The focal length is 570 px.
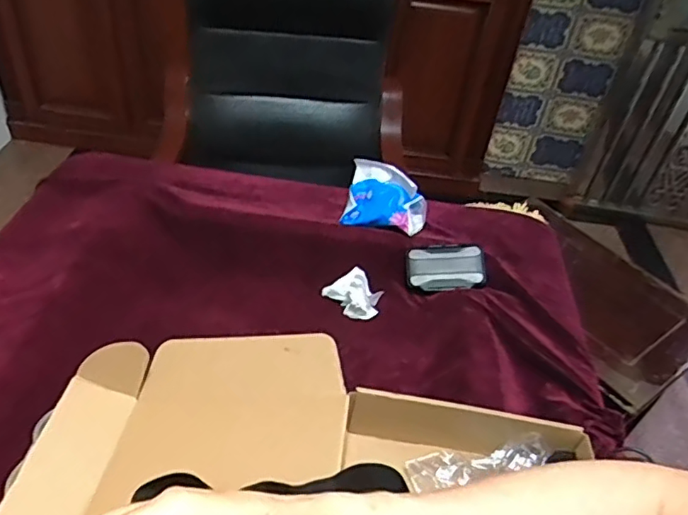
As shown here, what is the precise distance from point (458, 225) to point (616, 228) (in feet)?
5.979

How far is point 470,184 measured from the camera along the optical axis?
2579 mm

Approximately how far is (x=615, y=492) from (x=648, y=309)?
1.327 m

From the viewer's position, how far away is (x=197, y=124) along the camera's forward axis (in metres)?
1.569

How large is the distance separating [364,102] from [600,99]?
1.502 meters

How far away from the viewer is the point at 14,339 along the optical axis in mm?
747

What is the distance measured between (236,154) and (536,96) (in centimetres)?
157.8

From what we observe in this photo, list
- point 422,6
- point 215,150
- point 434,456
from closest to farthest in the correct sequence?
point 434,456 < point 215,150 < point 422,6

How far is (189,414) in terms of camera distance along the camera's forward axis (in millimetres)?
677

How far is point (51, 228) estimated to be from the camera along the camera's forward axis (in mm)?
944

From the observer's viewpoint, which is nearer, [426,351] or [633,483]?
[633,483]

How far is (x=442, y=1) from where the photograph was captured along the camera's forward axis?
207.6cm

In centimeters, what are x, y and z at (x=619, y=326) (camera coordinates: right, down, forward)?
(74.8, 18.7, 155.2)

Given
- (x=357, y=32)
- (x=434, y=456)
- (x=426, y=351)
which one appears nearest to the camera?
(x=434, y=456)

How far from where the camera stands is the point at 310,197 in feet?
3.619

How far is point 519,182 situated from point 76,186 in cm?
218.7

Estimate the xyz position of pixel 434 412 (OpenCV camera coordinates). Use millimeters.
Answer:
(104, 177, 654)

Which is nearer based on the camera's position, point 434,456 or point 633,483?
point 633,483

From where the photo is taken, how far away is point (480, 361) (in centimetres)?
78.2

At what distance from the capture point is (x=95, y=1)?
6.794ft

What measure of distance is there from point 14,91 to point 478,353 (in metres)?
2.354

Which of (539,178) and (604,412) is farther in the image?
(539,178)

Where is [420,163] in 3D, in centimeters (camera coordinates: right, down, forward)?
(32.0, -39.7, 240.5)
